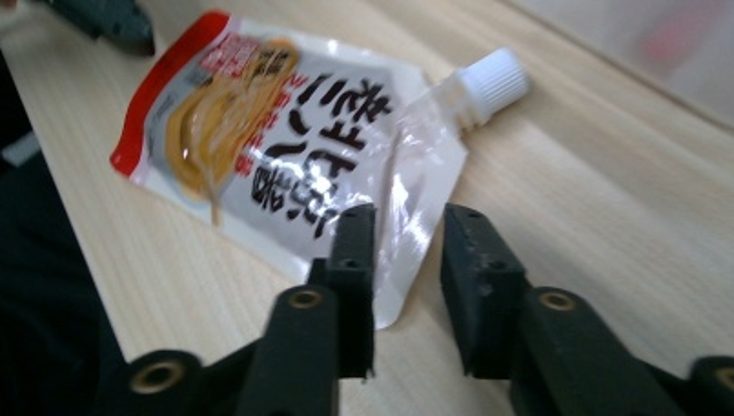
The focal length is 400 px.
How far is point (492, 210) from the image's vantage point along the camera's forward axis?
0.126m

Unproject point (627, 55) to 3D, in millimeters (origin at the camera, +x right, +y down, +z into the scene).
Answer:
(79, -46, 118)

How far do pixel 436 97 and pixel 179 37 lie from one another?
0.165 meters

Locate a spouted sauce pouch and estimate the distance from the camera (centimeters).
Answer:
(285, 143), 14.3 centimeters

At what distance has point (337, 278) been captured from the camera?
0.240 ft

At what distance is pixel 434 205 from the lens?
4.70 inches

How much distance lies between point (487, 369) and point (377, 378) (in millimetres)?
57

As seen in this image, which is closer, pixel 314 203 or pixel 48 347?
pixel 314 203

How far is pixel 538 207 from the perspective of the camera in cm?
12.2

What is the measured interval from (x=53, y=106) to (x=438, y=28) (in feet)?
0.779

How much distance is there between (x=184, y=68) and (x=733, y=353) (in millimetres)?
223

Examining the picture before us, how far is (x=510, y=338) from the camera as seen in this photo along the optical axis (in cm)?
7.2

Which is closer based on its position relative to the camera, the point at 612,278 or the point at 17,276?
the point at 612,278

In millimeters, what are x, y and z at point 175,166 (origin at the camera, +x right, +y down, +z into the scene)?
(-83, -18, 171)

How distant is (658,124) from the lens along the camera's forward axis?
117mm

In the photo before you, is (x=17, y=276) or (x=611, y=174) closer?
(x=611, y=174)

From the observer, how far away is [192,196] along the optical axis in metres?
0.169

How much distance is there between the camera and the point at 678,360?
3.87 inches
